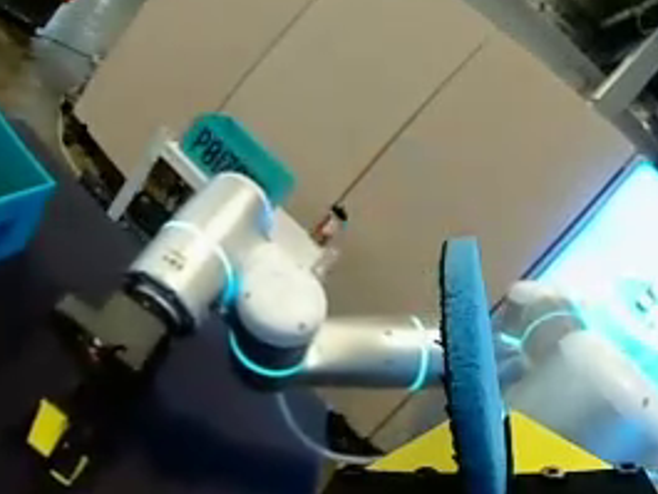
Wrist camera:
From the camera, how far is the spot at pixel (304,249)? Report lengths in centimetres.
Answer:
200.6 centimetres or so.
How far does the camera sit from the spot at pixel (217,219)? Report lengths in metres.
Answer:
The camera is 0.565 metres from the spot at pixel (217,219).
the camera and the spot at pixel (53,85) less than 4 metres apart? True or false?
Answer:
True.
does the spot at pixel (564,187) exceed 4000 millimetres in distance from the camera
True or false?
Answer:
False.
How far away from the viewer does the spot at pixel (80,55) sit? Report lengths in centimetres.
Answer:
Roughly 364.7 centimetres.
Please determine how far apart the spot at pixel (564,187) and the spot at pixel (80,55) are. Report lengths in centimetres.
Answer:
Estimated: 364.2 centimetres.
